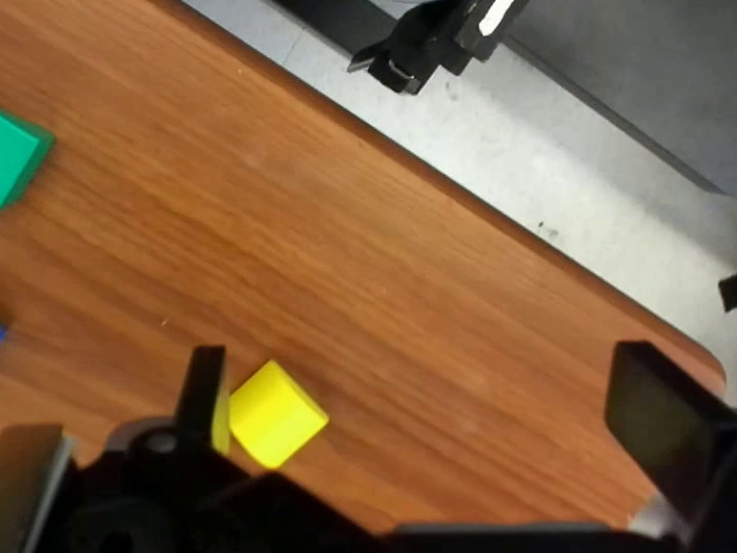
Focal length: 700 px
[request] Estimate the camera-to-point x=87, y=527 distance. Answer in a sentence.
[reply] The camera sees point x=87, y=527 at a depth of 10.5cm.
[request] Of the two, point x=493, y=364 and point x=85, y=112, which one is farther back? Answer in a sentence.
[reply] For point x=493, y=364 versus point x=85, y=112, the deeper object is point x=493, y=364.
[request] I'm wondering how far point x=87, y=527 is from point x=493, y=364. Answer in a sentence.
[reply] Point x=493, y=364 and point x=87, y=527 are 23.7cm apart.
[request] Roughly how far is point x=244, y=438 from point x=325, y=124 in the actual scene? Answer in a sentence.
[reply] The vector from point x=244, y=438 to point x=325, y=124 has a length of 13.0cm.
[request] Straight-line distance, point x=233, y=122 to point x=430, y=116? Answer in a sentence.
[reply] The direct distance between point x=233, y=122 and point x=430, y=116 works out to 86.8cm.
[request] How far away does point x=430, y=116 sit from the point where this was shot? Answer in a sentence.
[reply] The distance between the lens and point x=430, y=116 is 110.7cm.
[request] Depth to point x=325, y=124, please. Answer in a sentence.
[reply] The z-distance from the camera to point x=325, y=124 is 28.0cm.
